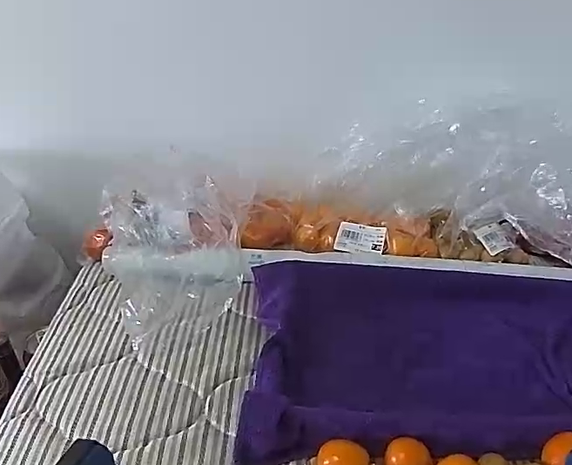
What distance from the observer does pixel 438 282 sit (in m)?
0.527

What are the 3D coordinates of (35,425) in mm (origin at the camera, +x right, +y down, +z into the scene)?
(-210, 151, 385)

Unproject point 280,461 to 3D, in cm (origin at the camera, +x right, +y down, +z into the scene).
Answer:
(-0.6, 16.3, 35.9)

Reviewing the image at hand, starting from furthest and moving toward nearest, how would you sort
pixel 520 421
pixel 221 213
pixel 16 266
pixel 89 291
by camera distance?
pixel 16 266 → pixel 89 291 → pixel 221 213 → pixel 520 421

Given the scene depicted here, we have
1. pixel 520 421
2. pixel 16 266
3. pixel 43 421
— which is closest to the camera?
pixel 520 421

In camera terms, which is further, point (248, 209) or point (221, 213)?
point (248, 209)

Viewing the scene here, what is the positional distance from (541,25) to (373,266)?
388 millimetres

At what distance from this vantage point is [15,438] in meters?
0.370

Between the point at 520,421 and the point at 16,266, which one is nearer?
the point at 520,421

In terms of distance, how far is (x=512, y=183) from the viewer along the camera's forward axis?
23.93 inches

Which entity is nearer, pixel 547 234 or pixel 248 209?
pixel 547 234

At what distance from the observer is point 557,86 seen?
0.622 meters

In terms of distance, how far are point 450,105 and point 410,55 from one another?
0.081 metres

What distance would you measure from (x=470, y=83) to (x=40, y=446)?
61.2cm

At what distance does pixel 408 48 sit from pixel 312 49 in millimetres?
117

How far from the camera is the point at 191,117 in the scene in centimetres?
66.0

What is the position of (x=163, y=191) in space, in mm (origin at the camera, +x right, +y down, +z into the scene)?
(-127, -44, 545)

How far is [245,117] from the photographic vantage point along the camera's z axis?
0.657m

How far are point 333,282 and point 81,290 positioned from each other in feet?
0.906

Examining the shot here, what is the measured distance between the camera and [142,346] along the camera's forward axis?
0.479 m

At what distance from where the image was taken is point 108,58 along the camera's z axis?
2.064ft

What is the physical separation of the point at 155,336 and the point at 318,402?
0.577 feet

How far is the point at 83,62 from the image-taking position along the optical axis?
0.631 meters
